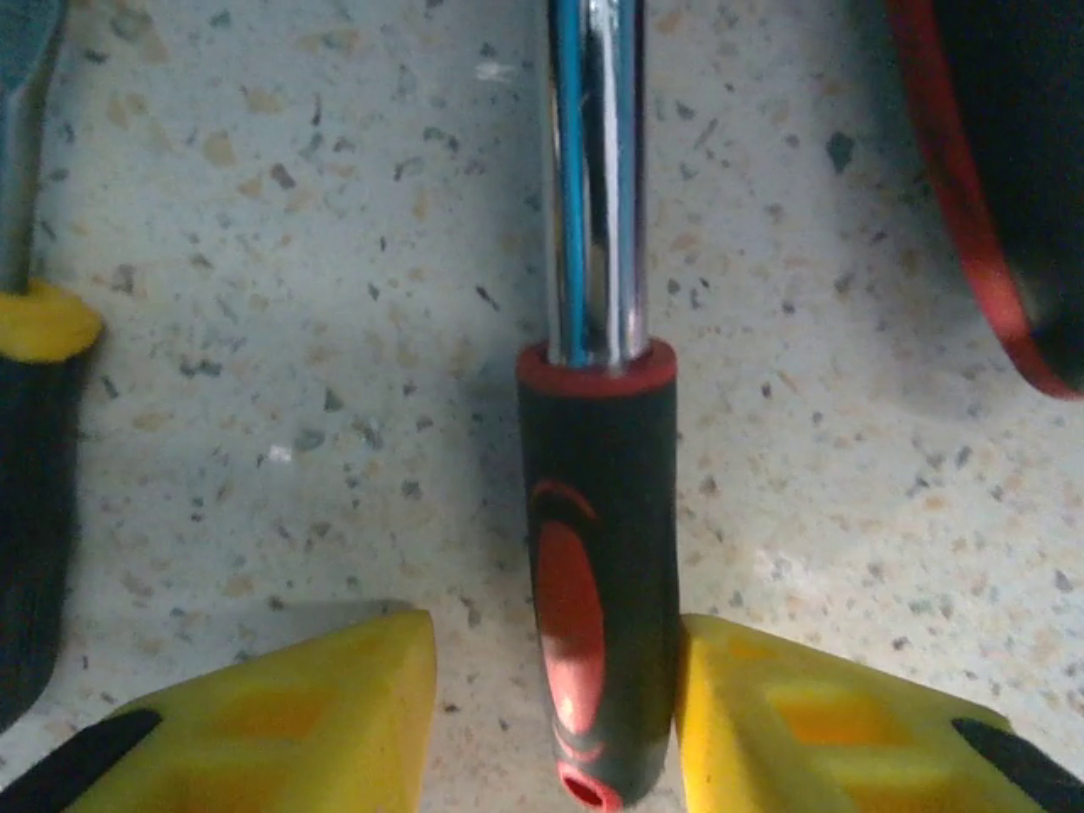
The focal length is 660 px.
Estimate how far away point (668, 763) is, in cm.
10.6
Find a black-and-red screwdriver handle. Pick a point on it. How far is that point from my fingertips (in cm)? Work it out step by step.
Where the fingertips would meet: at (550, 647), depth: about 9.3 cm
Black-and-red screwdriver handle: at (600, 431), depth: about 6.8 cm
Ahead = object depth - fingertip depth = 6.8 - 9.3 = -2.5 cm
Right of the fingertips: about 0.5 cm
Down from the fingertips: about -3.2 cm
Total distance = sqrt(ahead^2 + right^2 + down^2) = sqrt((-2.5)^2 + 0.5^2 + (-3.2)^2) = 4.1 cm
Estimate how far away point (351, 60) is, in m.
0.071
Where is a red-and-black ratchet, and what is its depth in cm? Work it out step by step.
Position in the image: (597, 385)
Edge pixels: (521, 407), (675, 403)
Size in the image = sqrt((675 - 521)^2 + (407 - 403)^2) = 154 px
Physical size: about 1.6 cm
Distance = focal length * physical size / size in the image = 660 * 1.6 / 154 = 6.9 cm
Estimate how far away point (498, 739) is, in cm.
10.3
